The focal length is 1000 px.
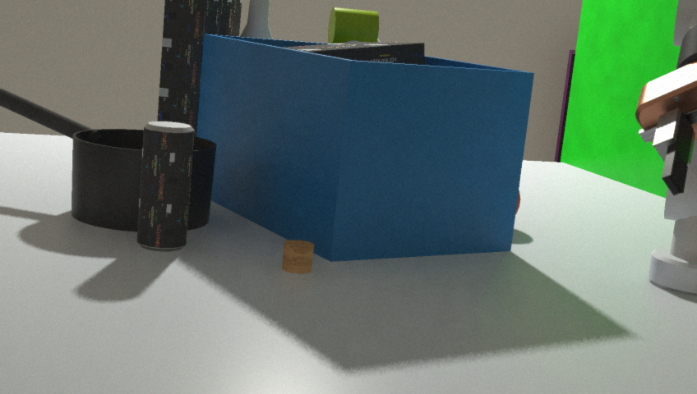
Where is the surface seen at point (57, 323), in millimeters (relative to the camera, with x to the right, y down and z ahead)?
(-236, 103, 815)

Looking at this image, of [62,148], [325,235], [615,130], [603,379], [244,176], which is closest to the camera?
[603,379]

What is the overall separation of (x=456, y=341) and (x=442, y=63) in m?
0.556

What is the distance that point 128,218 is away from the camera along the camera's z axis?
114.2 centimetres

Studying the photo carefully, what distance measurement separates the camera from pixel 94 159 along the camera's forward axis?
1140 mm

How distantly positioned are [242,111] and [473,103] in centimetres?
30.4

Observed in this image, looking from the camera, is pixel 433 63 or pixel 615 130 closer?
pixel 433 63

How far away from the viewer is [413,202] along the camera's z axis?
1.143m

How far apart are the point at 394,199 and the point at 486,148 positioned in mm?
137

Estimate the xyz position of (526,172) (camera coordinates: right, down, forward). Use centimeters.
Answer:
(33.9, -4.6, 191.4)

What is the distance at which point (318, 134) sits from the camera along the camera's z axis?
1.117m

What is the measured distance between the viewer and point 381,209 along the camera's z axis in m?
1.122

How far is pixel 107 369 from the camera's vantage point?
2.389 feet

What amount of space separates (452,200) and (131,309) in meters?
0.444

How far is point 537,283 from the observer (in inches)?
43.10

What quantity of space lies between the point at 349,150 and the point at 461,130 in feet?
0.498

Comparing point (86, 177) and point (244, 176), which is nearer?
point (86, 177)

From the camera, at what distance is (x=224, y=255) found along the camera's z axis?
1081 millimetres

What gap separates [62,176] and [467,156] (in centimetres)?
60.1

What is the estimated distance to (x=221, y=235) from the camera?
117.2 cm

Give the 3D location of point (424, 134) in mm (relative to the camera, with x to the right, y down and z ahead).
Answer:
(86, -71, 1131)

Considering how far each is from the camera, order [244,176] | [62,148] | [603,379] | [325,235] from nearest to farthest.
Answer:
[603,379] < [325,235] < [244,176] < [62,148]

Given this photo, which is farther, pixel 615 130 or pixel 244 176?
pixel 615 130
